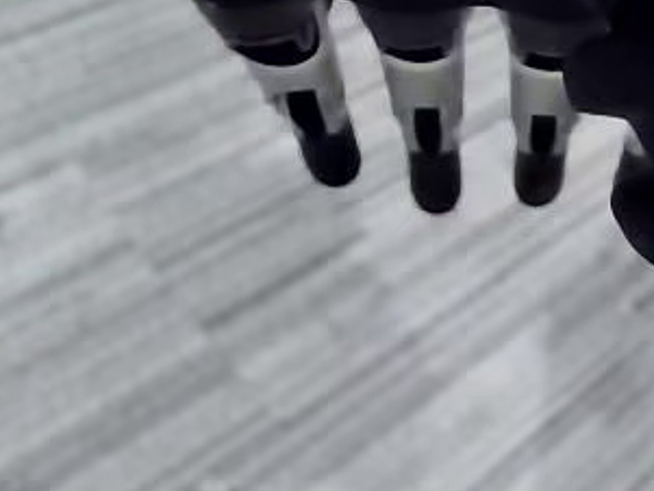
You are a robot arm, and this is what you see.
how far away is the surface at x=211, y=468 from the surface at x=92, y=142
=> 34.0 centimetres
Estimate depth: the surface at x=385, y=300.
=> 65.2 centimetres
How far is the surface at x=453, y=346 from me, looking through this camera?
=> 63.0 centimetres
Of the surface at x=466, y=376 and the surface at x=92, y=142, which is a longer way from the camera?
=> the surface at x=92, y=142
